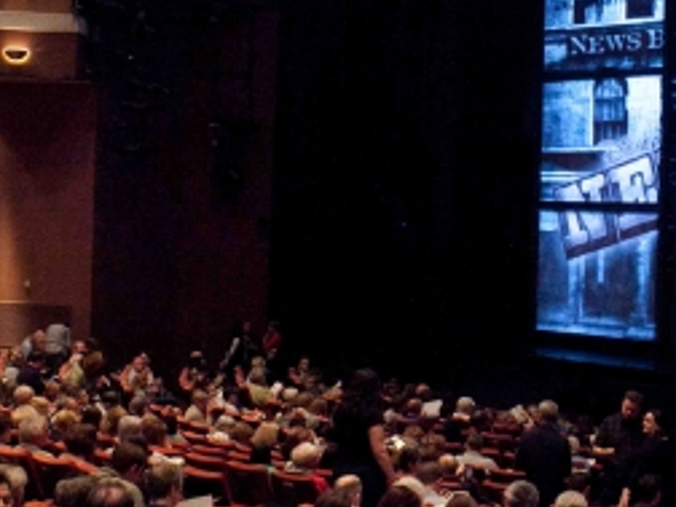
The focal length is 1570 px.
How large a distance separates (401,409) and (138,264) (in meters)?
9.16

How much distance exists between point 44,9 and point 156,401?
8.20m

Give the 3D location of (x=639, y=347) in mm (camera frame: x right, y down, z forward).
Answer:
(4146, 1294, 21483)

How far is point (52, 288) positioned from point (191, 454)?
1331 centimetres

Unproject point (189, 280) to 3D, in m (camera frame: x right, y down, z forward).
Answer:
(-2.34, 0.42, 25.09)

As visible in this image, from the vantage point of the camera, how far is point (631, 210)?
70.6 ft

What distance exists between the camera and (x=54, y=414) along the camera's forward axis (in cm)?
1189

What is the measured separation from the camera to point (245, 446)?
451 inches

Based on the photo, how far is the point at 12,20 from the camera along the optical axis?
70.2 ft

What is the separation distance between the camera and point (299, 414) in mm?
11475

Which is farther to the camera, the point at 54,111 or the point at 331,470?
the point at 54,111

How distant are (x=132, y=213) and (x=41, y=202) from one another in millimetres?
1509

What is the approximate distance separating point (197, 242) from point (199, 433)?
1246cm

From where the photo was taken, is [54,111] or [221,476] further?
[54,111]

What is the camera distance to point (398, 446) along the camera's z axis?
10.4 metres

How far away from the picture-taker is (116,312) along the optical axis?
24.1 metres

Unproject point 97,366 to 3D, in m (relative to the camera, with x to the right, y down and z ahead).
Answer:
(-2.29, 1.07, 15.37)

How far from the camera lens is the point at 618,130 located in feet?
71.3

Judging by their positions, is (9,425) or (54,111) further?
(54,111)

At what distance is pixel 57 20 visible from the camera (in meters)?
21.6

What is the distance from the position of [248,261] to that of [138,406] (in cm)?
1194
